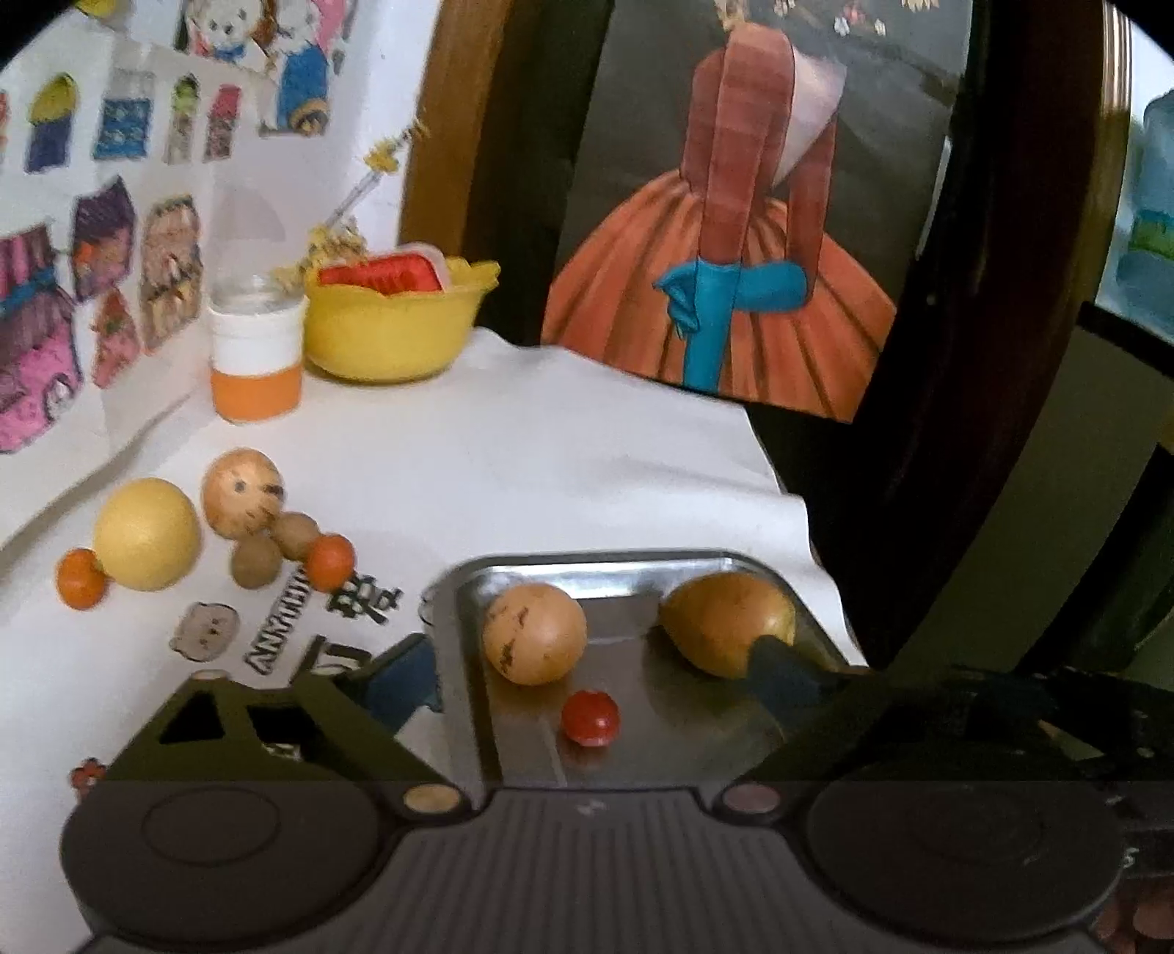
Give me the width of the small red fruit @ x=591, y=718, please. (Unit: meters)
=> I'd estimate 0.025 meters.
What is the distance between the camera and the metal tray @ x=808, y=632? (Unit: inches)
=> Looks like 11.3 inches.
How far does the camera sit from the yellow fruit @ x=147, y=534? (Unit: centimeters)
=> The depth is 20.2 centimeters.
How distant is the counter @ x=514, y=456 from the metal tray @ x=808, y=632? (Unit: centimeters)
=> My estimate is 24.8 centimeters.
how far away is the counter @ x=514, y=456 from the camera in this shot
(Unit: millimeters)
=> It's about 414 millimeters away.
